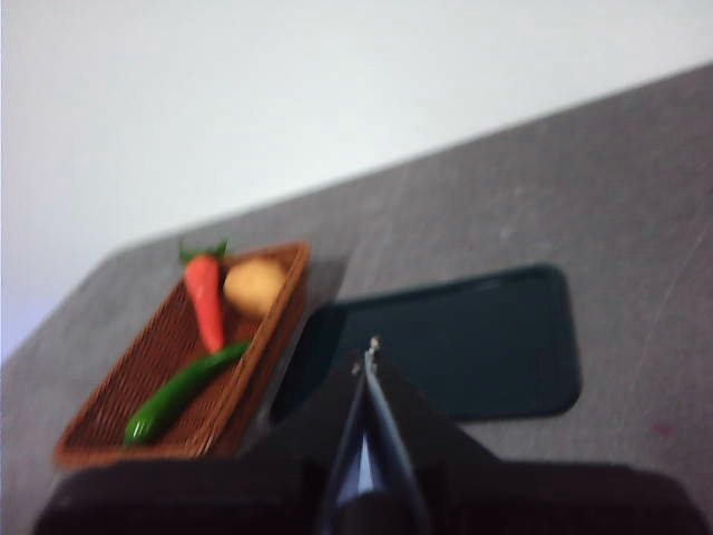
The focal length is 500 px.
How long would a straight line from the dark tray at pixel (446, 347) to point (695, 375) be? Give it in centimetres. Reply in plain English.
Straight-line distance, the dark tray at pixel (446, 347) to point (695, 375): 18 cm.
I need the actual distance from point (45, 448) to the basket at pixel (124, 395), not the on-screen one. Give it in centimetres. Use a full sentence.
Measured point to point, point (45, 448) and the basket at pixel (124, 395) are 16 cm apart.
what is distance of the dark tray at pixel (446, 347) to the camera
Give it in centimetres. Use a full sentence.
From where the picture was taken, the dark tray at pixel (446, 347) is about 44 cm away.
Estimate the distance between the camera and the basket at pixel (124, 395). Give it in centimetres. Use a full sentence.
As far as I can tell, the basket at pixel (124, 395) is 53 cm from the camera.
